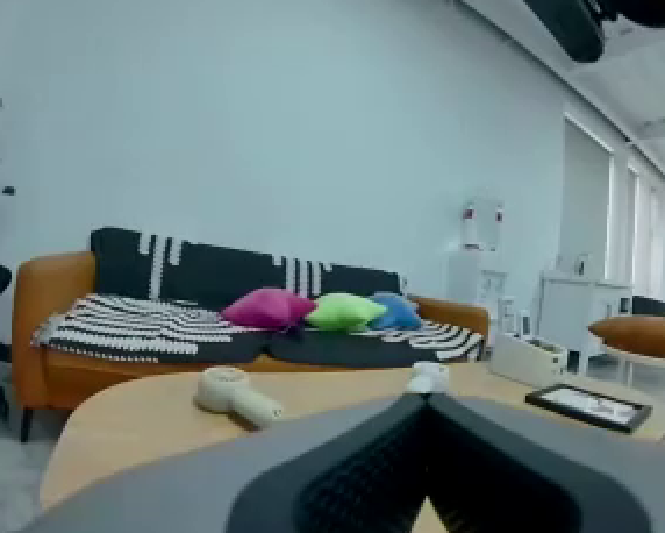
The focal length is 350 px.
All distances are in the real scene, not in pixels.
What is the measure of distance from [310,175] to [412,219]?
2.251 ft

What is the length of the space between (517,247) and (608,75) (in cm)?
218.9

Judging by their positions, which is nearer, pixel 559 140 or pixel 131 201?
pixel 131 201

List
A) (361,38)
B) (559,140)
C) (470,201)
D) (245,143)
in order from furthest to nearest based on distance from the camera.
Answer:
(559,140)
(470,201)
(361,38)
(245,143)

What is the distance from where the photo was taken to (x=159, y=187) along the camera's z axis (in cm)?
153.1

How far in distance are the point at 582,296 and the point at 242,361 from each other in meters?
2.533

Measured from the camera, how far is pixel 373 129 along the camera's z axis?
192.6 cm

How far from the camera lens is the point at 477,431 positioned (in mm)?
81

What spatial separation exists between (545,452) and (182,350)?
3.452ft

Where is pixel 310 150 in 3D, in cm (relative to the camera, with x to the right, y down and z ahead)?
(-12.9, -60.1, 179.4)

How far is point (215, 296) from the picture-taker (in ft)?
5.083

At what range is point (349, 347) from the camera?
1271 millimetres

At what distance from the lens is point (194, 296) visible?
4.953ft

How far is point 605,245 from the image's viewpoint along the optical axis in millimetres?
3329

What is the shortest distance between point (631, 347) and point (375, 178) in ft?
5.080

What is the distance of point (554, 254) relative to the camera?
2.721 metres

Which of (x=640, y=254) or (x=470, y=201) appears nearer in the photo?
(x=470, y=201)

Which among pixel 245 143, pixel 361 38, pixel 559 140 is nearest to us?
pixel 245 143

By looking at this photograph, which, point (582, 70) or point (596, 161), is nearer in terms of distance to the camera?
point (582, 70)

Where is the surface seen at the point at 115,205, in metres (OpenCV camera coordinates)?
(-0.949, -0.236, 1.463)

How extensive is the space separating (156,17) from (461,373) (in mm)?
1947

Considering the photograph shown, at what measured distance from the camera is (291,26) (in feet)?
5.523

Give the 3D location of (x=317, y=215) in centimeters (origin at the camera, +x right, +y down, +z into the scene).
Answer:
(-8.3, -26.4, 183.8)
